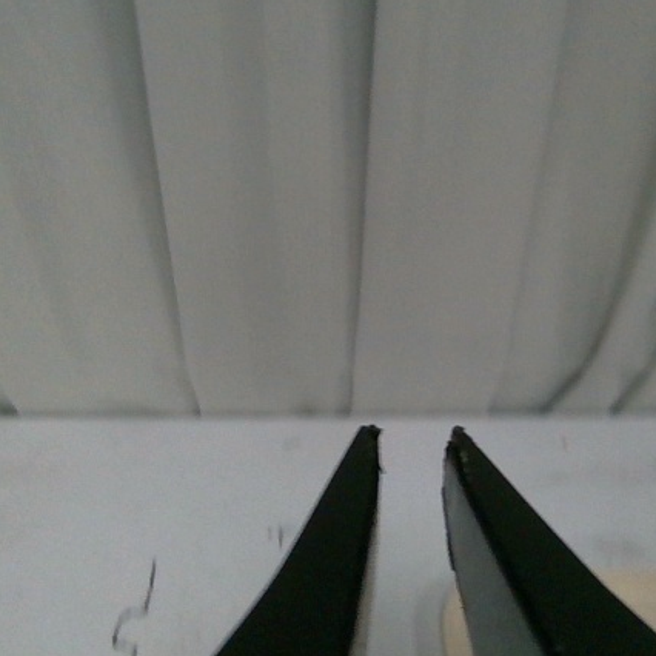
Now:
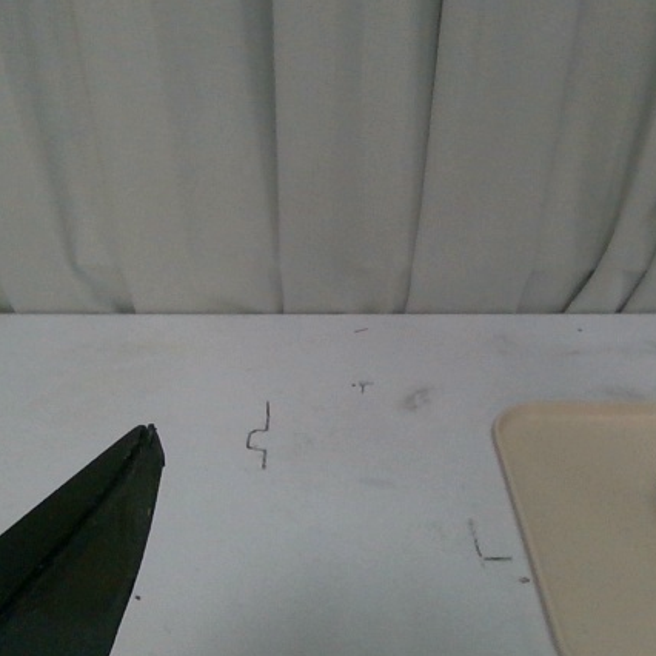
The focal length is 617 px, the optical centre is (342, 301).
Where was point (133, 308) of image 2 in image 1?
[15, 409]
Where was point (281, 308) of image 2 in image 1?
[196, 409]
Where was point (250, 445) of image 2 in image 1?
[117, 639]
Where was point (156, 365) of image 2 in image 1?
[23, 499]
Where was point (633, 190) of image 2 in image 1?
[632, 282]
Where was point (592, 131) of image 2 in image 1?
[578, 210]
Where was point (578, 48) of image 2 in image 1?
[558, 107]
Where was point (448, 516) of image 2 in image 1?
out of view
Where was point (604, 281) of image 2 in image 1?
[595, 383]
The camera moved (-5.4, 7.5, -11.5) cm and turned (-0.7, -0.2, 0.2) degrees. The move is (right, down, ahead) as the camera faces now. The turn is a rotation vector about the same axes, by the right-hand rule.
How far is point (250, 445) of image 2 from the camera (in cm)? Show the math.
In image 1: (117, 639)
Lens distortion: small
Corrected for the turn = (117, 639) rotated by (0.7, 0.2, -0.2) degrees = (122, 630)
Disparity in y = 630 - 445 = 185 px
Pixels from centre = 630 - 301 = 329 px
Depth = (focal length * move down - pixels from centre * move ahead) / disparity = (617 * 7.5 - 329 * (-11.5)) / 185 = (4627.5 - (-3783.5)) / 185 = 8411 / 185 = 45.5 cm
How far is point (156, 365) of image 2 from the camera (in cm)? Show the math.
In image 1: (23, 499)
Lens distortion: small
Corrected for the turn = (23, 499) rotated by (0.7, 0.2, -0.2) degrees = (28, 491)
Disparity in x = 28 - 156 = -128 px
Pixels from centre = 28 - 342 = -314 px
Depth = (focal length * move right - pixels from centre * move ahead) / disparity = (617 * (-5.4) - (-314) * (-11.5)) / (-128) = (-3331.8 - 3611) / (-128) = -6942.8 / (-128) = 54.2 cm
